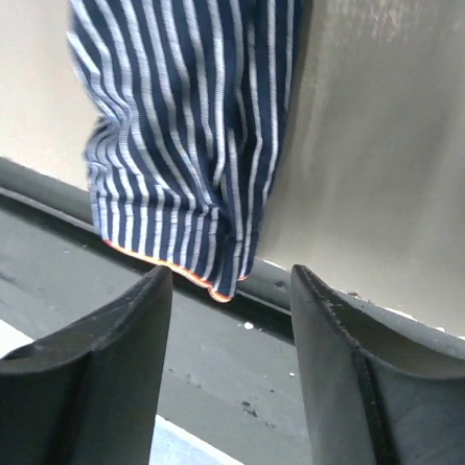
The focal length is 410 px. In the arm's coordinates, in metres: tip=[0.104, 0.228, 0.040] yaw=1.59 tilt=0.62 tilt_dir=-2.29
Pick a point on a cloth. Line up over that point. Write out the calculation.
Cloth: pixel (184, 52)
Spot straight below the gripper: (252, 250)
Offset right in the picture ≈ -0.024 m
Offset up in the picture ≈ 0.073 m
Picture right, in the arm's axes = (cos(yaw), sin(yaw)) = (cos(1.59), sin(1.59)) = (-0.019, 1.000)
Picture up, in the arm's axes = (-sin(yaw), cos(yaw)) = (-1.000, -0.019)
Move = offset right × picture right + offset up × picture up = -0.024 × (-0.019, 1.000) + 0.073 × (-1.000, -0.019) = (-0.073, -0.025) m
Target = tip + move = (0.104, 0.228) + (-0.073, -0.025) = (0.031, 0.203) m
Distance to move = √((-0.073)² + (-0.025)²) = 0.077 m
Lined up already (within 0.02 m)? 0.077 ≥ 0.02, so no
